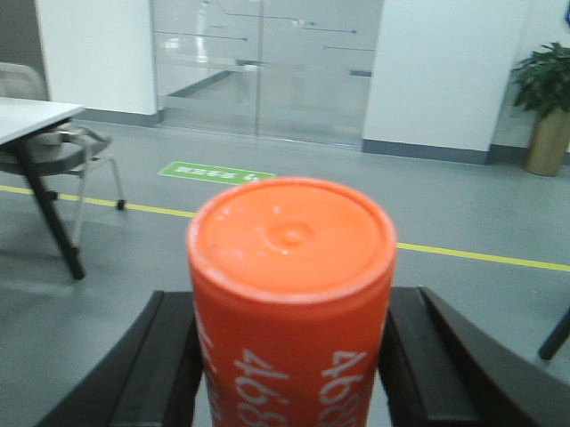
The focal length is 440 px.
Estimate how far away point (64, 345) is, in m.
1.500
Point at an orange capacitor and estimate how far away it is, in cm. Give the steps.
Pixel: (293, 268)
Edges: (193, 302), (388, 302)
Size in the image = 388 - 193 = 195 px
Physical size ≈ 3.8 cm
Distance from the camera = focal length × physical size / size in the image = 440 × 3.8 / 195 = 8.6 cm
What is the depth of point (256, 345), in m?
0.080
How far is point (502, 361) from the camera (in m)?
0.077
